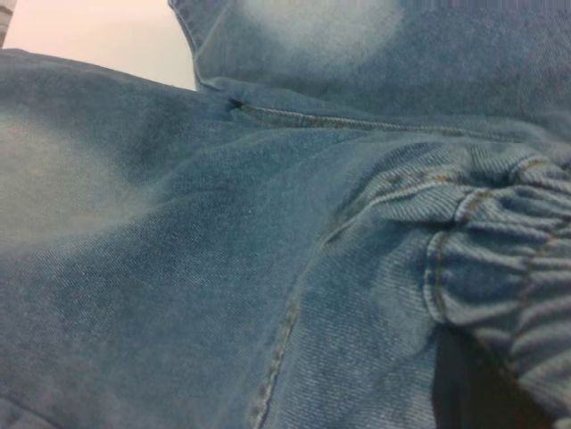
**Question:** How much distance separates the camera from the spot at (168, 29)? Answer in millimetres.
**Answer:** 525 millimetres

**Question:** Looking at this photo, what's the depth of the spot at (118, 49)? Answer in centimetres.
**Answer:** 58.2 centimetres

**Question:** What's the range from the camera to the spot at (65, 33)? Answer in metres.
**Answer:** 0.672 metres

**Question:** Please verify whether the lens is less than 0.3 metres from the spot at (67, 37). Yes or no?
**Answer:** No

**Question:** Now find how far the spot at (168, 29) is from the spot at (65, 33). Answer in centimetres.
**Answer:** 21.9 centimetres

